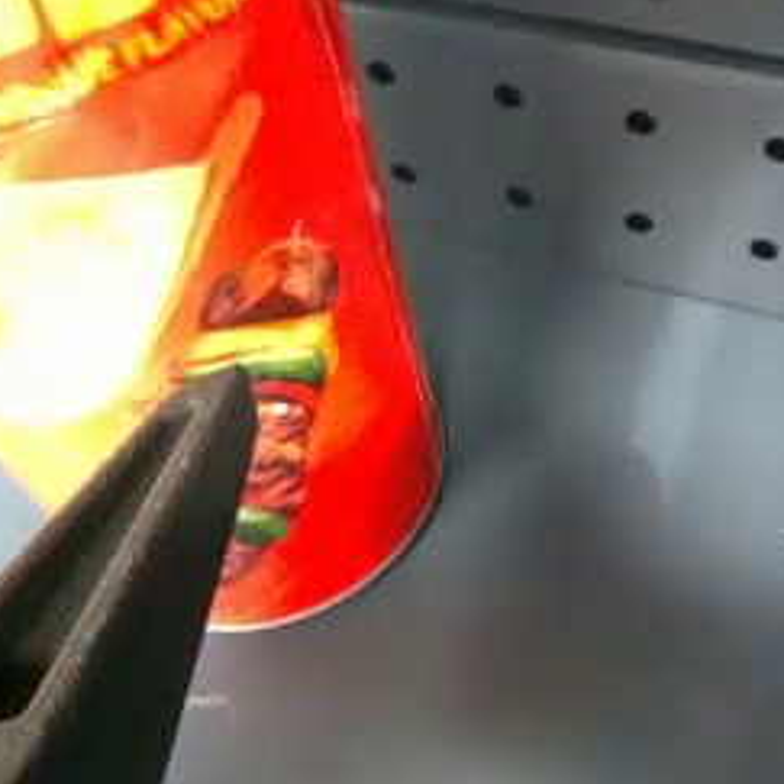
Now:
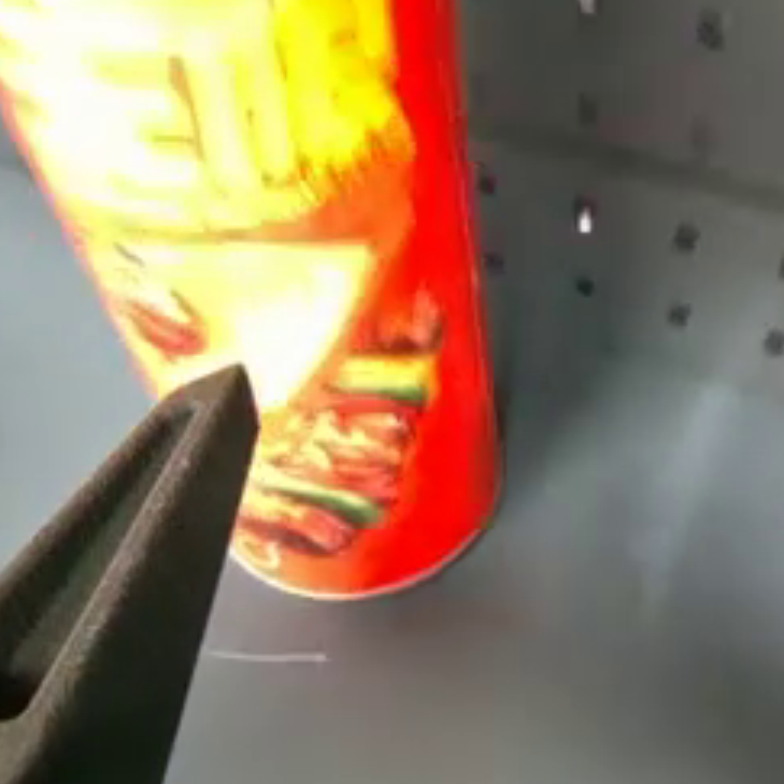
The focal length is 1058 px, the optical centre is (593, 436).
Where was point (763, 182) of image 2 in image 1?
[739, 44]
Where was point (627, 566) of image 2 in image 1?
[606, 546]
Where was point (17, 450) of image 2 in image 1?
out of view
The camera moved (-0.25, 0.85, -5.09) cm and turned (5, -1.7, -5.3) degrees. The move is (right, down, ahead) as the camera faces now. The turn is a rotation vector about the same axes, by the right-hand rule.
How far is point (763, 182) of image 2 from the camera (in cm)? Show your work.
In image 1: (739, 44)
Lens distortion: small
Without the rotation = (739, 44) rotated by (-5, 1.7, 5.3) degrees = (797, 160)
Disparity in x = 797 - 763 = 34 px
Pixels from centre = 797 - 593 = 204 px
Depth = (focal length * move right - pixels from centre * move ahead) / disparity = (1058 * (-0.25) - 204 * (-5.09)) / 34 = (-264.5 - (-1038.36)) / 34 = 773.86 / 34 = 22.8 cm
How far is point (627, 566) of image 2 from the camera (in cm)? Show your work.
In image 1: (606, 546)
Lens distortion: small
Without the rotation = (606, 546) rotated by (-5, 1.7, 5.3) degrees = (623, 643)
Disparity in y = 643 - 566 = 77 px
Pixels from centre = 643 - 436 = 207 px
Depth = (focal length * move down - pixels from centre * move ahead) / disparity = (1058 * 0.85 - 207 * (-5.09)) / 77 = (899.3 - (-1053.63)) / 77 = 1952.93 / 77 = 25.4 cm
